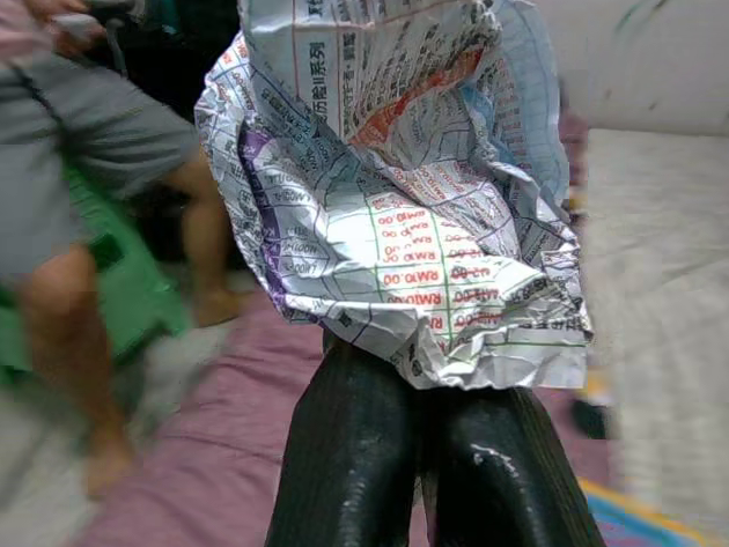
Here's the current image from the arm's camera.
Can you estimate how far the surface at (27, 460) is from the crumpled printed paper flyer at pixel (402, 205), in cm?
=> Estimated: 119.6 cm.
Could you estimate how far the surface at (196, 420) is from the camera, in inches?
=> Estimated at 19.8 in.
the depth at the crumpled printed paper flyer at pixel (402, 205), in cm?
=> 8.2 cm, roughly.
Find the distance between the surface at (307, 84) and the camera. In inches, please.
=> It's roughly 2.9 in from the lens.
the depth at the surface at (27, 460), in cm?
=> The camera is 97.1 cm from the surface at (27, 460).
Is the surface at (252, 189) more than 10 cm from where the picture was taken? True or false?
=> false
